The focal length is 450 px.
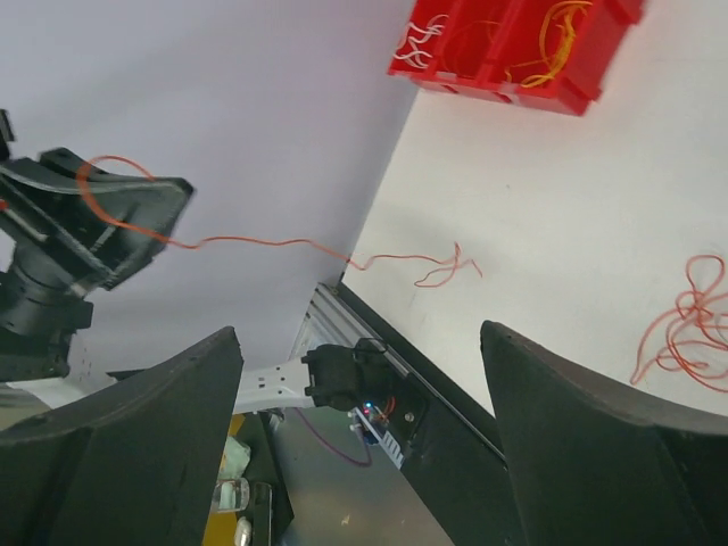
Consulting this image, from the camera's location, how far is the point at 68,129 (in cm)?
63.3

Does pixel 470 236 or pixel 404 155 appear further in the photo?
pixel 404 155

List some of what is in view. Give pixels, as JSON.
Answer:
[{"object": "wire", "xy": [284, 241]}]

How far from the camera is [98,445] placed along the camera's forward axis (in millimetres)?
69

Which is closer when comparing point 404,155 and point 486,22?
point 486,22

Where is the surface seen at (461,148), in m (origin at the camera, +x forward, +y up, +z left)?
(0.688, 0.203, -0.149)

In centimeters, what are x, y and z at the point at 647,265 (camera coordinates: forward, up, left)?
(44.1, 1.3, -28.3)

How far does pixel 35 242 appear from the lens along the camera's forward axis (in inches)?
11.47

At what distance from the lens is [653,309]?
429 millimetres

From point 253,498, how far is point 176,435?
954 millimetres

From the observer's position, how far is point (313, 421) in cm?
86.5

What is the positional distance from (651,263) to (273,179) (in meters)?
0.61

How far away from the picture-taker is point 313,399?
61.4cm

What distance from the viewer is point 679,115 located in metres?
0.45

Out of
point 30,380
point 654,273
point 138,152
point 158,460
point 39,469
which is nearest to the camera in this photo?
point 39,469

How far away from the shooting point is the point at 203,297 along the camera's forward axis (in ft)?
2.75

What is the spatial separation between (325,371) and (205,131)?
1.431 ft

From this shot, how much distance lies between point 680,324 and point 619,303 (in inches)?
2.33
